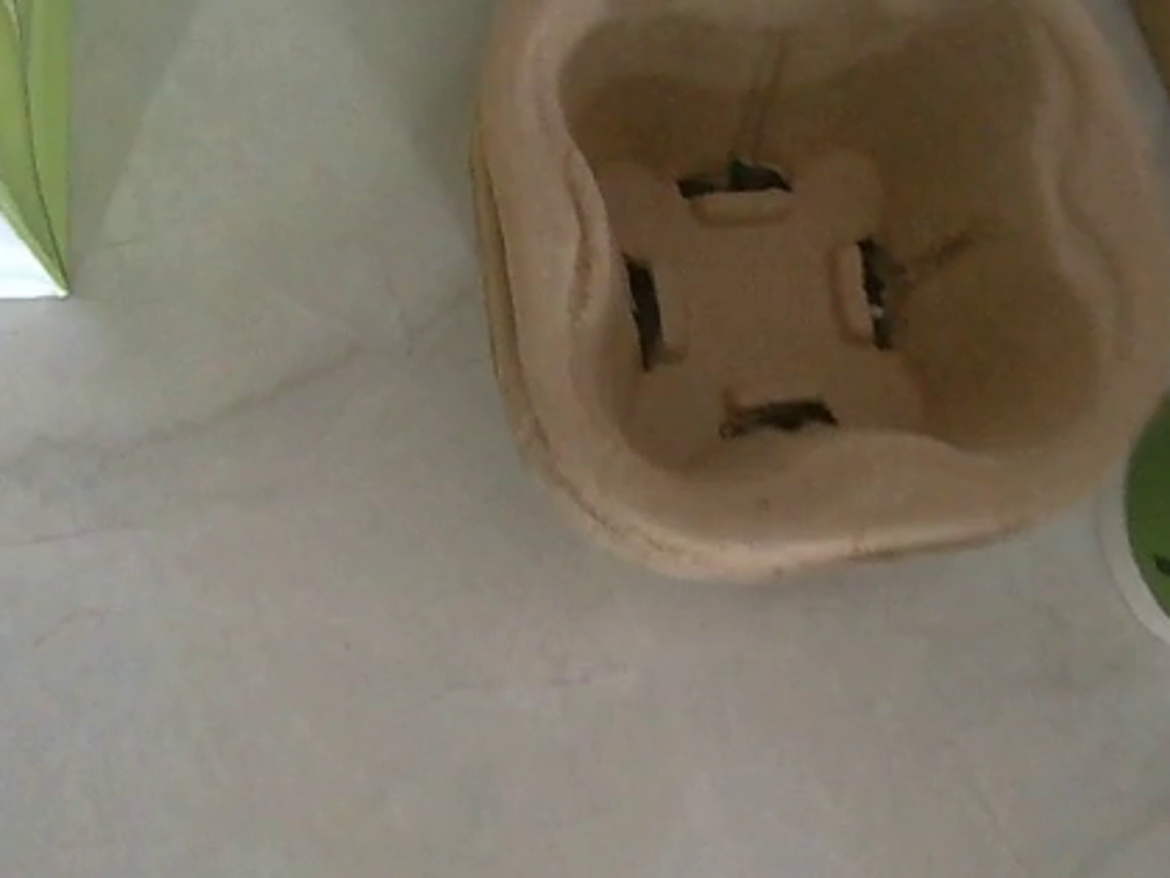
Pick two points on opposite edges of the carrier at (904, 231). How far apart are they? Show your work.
True span: about 10.9 cm
Edge pixels: (480, 231), (1168, 231)
Apparent span = 1168 - 480 = 688 px
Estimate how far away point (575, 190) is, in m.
0.160
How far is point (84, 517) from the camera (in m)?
0.200
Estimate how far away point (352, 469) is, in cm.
21.1
